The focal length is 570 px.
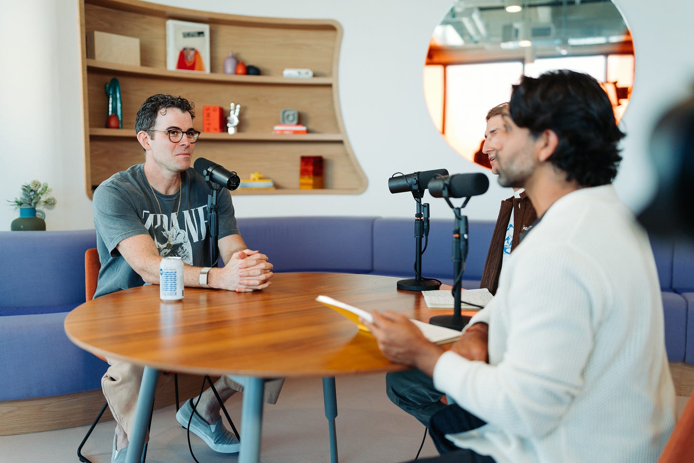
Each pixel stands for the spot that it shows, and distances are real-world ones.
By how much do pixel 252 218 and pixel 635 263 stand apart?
305 cm

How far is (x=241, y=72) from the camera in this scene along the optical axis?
419 cm

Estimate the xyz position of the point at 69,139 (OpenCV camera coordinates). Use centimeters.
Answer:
(-169, -56, 348)

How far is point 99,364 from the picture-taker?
2492 millimetres

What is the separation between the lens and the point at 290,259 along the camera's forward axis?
3.84 m

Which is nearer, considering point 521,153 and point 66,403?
point 521,153

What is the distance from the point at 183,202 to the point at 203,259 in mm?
248

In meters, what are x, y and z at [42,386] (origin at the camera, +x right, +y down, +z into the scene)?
(-1.27, 0.65, 2.39)

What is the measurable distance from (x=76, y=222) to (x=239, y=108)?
1486 millimetres

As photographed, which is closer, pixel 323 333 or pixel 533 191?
pixel 533 191

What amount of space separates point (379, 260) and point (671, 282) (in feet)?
5.83

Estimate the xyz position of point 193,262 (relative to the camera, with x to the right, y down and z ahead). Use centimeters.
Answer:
(-61, 12, 227)

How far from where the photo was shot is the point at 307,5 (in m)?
4.22

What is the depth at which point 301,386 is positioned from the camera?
3.02 meters

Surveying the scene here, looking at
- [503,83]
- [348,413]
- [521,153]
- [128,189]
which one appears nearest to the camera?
[521,153]

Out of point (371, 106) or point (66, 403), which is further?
point (371, 106)

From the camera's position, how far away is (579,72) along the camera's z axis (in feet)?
3.55

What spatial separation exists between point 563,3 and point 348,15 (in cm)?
150

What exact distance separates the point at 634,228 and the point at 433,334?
3.13ft

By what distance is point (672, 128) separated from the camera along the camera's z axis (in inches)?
12.5

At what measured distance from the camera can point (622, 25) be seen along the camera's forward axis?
374cm

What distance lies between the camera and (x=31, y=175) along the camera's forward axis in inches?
132

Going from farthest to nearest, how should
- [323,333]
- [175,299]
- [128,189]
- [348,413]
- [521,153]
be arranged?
[348,413] → [128,189] → [175,299] → [323,333] → [521,153]
